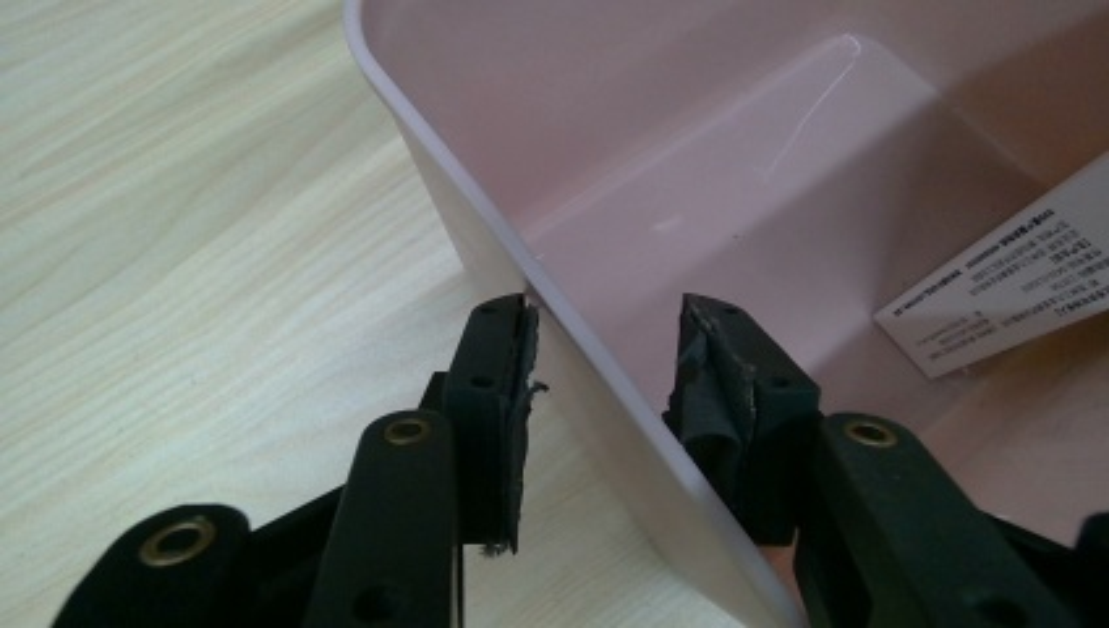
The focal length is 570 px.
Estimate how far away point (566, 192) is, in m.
0.223
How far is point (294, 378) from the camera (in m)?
0.206
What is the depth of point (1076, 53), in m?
0.190
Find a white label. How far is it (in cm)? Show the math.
Position in the image: (1021, 286)
Opposite edges: (989, 233), (1054, 328)
Size in pixels = √((1054 - 989)² + (328 - 233)²) = 115 px
Real size ≈ 3.0 cm
Depth = focal length × real size / size in pixels = 570 × 3.0 / 115 = 14.9 cm
